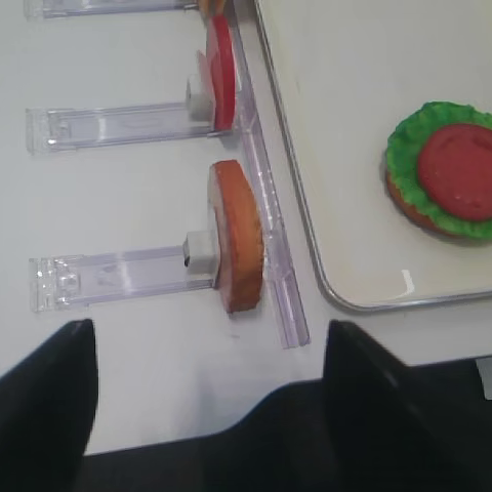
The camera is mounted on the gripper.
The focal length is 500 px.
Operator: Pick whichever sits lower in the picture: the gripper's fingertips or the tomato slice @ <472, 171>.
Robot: the gripper's fingertips
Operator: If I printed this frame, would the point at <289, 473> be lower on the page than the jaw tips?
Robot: yes
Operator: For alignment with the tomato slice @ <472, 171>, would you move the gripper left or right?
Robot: right
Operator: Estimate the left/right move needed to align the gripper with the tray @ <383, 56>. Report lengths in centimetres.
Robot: right: 15.9cm
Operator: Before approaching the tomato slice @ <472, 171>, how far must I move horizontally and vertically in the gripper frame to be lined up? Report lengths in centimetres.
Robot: right: 19.7cm, then down: 3.1cm
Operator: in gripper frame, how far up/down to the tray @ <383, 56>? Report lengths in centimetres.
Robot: up: 4.4cm
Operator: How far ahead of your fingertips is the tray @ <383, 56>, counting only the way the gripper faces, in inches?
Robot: 14.5in
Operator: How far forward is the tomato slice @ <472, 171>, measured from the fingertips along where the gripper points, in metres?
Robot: 0.259m
